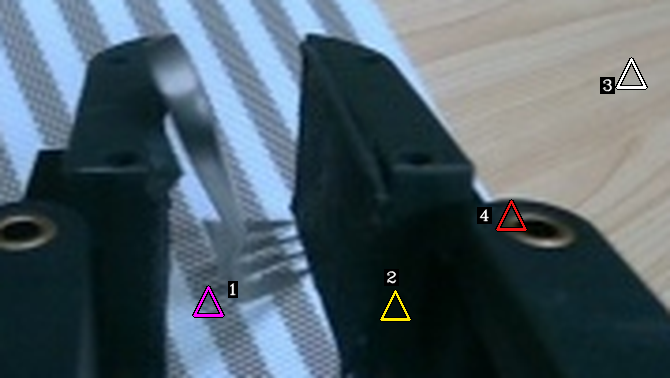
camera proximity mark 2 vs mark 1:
mark 2
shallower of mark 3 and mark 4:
mark 4
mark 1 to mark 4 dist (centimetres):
16.6
